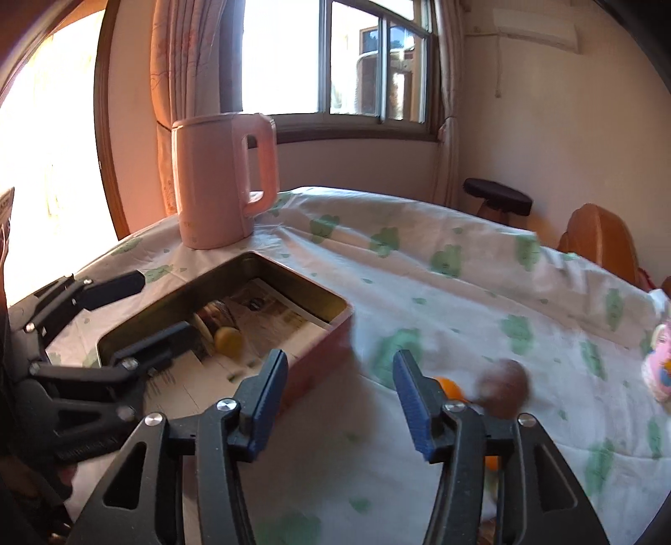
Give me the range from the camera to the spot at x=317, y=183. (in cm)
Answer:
About 133.5 centimeters from the camera.
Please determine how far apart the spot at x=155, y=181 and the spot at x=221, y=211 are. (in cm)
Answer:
Roughly 72.4 centimeters in a straight line.
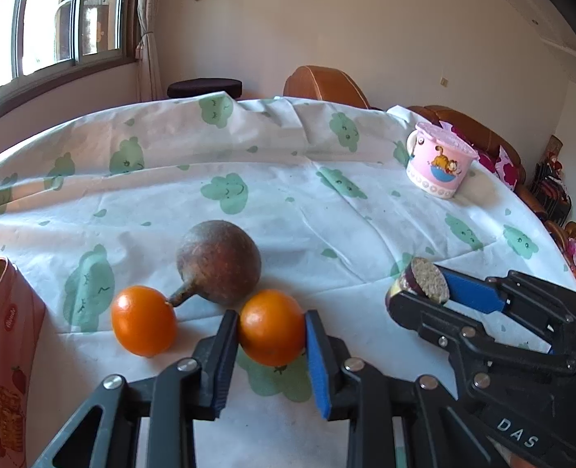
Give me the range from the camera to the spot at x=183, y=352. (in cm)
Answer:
About 11.4 centimeters from the camera.
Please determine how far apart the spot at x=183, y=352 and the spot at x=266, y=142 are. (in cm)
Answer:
Roughly 24.4 centimeters in a straight line.
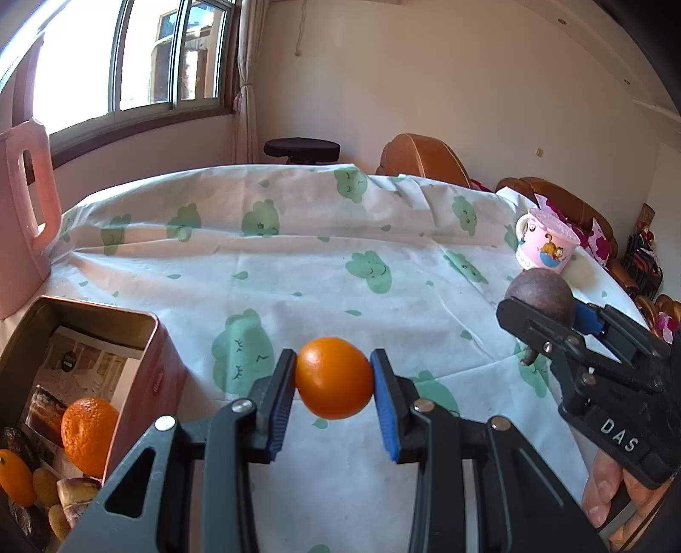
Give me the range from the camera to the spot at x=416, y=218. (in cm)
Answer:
About 31.3 centimeters from the camera.
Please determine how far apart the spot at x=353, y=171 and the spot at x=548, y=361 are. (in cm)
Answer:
Roughly 32.1 centimeters in a straight line.
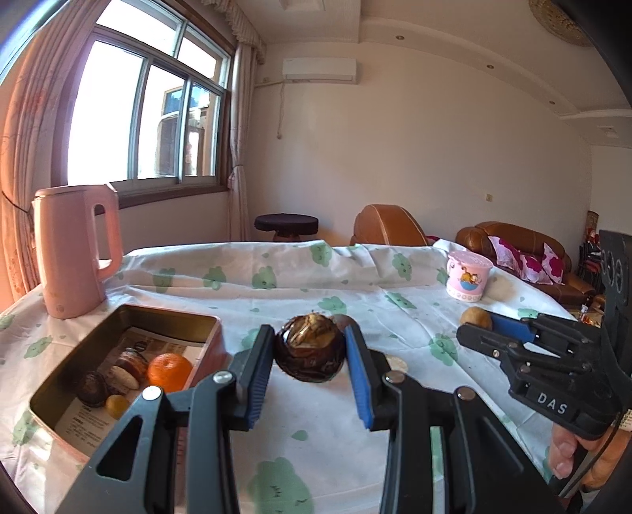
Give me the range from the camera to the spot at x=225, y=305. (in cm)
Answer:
About 35.3 centimeters from the camera.
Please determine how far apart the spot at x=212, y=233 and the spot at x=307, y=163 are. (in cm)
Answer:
Roughly 120.6 centimeters in a straight line.
